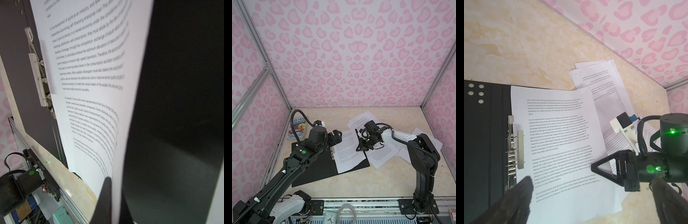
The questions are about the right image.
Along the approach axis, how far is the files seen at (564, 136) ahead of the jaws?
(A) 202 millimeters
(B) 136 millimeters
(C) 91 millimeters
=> (A) 202 millimeters
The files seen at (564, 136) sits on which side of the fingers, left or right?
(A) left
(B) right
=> (A) left
